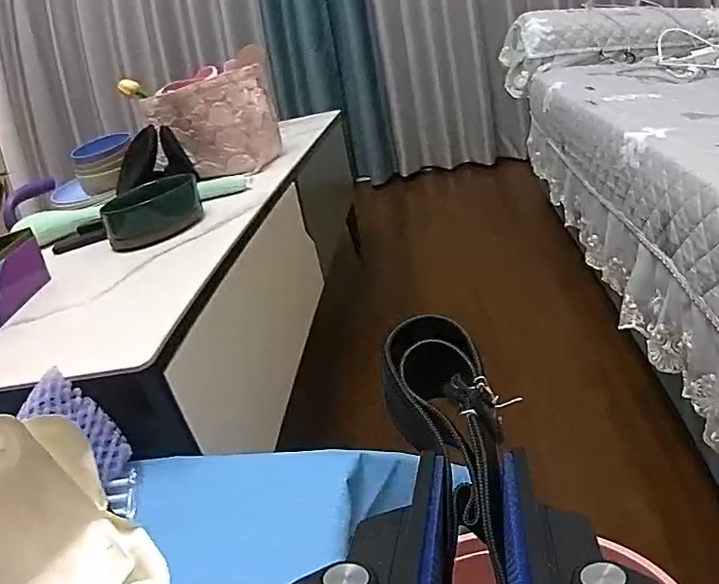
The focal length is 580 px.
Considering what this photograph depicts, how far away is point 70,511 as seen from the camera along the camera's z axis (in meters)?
0.24

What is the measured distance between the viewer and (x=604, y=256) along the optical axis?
91.3cm

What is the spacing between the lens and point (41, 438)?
0.24 meters

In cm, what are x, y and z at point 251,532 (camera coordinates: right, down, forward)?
(-8.2, 16.7, 38.1)

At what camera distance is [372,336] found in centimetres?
120.9

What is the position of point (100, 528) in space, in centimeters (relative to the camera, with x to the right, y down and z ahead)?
(-13.4, 11.2, 24.9)

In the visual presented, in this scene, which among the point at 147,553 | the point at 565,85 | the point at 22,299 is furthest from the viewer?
the point at 565,85

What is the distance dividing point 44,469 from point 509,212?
1610 millimetres

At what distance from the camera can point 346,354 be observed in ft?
3.83

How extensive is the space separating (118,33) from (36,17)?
0.45 metres

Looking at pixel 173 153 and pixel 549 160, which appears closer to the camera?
pixel 173 153

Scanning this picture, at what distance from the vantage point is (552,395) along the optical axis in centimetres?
90.6

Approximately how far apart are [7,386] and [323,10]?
6.198 feet

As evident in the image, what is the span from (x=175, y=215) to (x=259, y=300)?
0.16 meters

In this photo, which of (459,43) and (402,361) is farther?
(459,43)

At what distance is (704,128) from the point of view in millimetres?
705

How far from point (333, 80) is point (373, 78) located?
14.9 centimetres

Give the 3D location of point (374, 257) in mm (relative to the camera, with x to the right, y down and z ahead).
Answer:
(39, -94, 1588)

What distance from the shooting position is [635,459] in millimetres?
728

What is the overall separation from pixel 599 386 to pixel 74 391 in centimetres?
79.4

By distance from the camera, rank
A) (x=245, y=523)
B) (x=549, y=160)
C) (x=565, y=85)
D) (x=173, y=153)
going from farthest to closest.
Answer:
(x=549, y=160), (x=565, y=85), (x=173, y=153), (x=245, y=523)

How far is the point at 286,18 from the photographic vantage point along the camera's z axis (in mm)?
1978

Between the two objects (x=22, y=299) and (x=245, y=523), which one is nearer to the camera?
(x=245, y=523)
